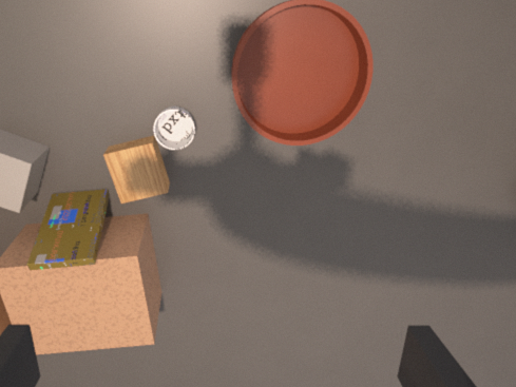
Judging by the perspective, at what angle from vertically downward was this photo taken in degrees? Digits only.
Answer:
24
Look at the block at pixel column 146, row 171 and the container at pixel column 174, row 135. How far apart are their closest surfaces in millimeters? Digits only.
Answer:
5
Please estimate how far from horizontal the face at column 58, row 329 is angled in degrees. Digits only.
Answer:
0
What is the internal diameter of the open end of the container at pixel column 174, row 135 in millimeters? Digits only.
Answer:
36
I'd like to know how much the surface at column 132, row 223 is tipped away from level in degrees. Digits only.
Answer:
90
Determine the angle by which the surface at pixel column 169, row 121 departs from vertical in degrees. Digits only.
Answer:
90
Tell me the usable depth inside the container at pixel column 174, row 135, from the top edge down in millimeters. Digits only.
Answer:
19
